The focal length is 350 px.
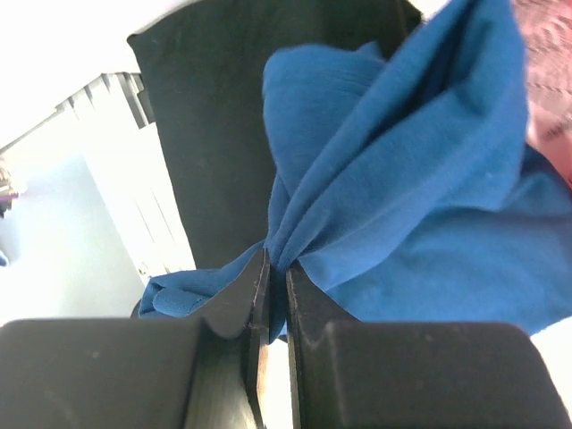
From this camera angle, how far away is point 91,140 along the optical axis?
0.362 meters

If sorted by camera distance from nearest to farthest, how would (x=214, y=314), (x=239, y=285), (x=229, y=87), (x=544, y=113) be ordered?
1. (x=214, y=314)
2. (x=239, y=285)
3. (x=544, y=113)
4. (x=229, y=87)

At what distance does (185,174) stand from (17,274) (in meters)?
0.428

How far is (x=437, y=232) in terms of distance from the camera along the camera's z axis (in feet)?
0.659

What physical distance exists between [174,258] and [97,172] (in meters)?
0.125

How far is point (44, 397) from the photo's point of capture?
0.029 m

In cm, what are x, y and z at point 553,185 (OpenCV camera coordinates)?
(15.4, -1.8, 19.4)

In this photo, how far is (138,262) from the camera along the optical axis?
39.3 centimetres

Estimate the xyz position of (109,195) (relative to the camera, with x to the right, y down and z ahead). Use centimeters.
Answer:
(-18.3, -2.4, 37.7)

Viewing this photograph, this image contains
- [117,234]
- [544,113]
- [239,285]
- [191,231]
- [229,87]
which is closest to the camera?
[239,285]

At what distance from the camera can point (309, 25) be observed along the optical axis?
213 mm

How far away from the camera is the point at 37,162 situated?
41.6cm

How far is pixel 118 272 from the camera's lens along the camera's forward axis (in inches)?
16.47

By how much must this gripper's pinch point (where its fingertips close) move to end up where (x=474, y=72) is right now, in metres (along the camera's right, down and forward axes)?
(0.087, -0.082, 0.003)

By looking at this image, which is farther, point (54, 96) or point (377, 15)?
point (54, 96)

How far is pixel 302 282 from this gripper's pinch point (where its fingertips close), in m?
0.044

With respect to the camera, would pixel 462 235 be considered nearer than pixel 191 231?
Yes

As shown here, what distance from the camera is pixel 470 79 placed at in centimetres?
15.3

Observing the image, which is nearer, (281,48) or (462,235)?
(462,235)

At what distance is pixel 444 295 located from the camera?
0.672 feet

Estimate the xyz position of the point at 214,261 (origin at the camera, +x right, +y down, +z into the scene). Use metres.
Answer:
(-0.056, 0.038, 0.305)

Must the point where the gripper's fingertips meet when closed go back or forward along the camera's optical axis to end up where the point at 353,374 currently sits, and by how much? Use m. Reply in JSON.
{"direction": "back", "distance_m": 0.115}

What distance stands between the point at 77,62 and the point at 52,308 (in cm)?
39.9

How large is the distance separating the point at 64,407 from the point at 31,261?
0.584 meters

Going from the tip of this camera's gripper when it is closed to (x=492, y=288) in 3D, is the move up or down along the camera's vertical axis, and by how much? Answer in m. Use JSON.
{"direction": "down", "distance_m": 0.023}

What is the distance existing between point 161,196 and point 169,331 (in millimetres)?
330

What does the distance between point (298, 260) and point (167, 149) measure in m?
0.201
